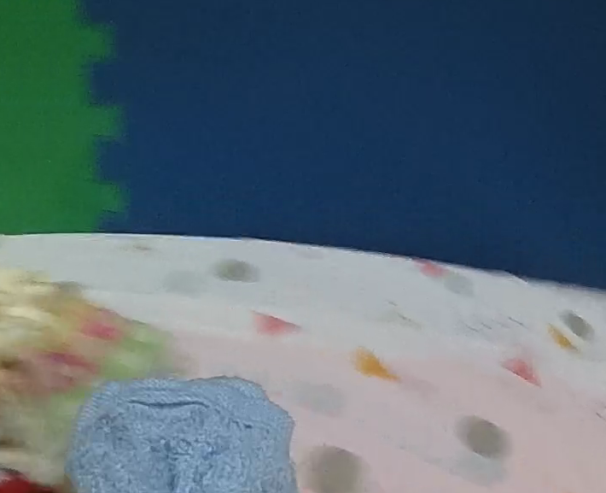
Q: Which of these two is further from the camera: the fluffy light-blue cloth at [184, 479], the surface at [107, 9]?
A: The surface at [107, 9]
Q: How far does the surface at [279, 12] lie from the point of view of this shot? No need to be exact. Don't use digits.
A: Thirty-nine centimetres
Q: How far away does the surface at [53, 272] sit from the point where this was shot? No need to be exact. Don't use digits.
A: Thirty-nine centimetres
